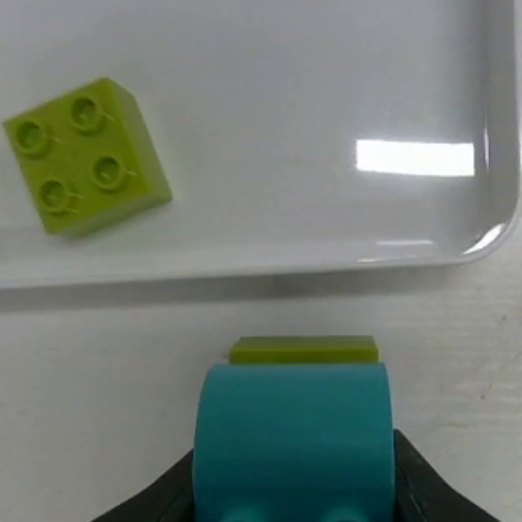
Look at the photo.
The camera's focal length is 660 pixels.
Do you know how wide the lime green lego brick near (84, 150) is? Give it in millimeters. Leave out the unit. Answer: 35
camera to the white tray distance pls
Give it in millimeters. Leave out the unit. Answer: 183
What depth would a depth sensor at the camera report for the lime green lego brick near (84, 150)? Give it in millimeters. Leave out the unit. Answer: 170
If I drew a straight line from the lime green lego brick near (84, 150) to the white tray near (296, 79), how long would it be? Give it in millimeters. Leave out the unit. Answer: 61
